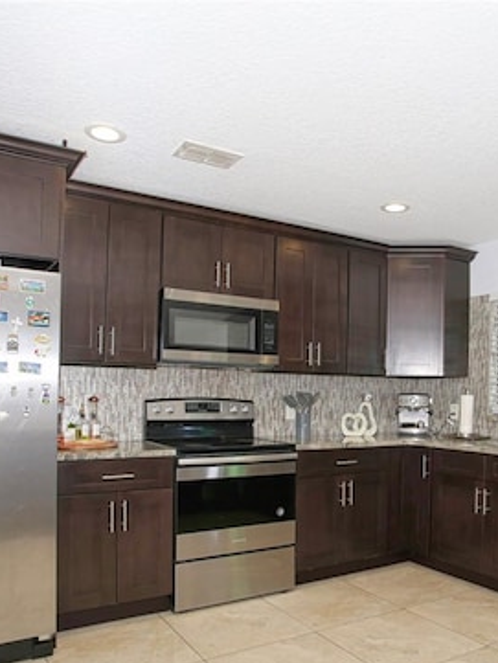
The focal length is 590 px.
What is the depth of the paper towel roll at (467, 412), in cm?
453.5
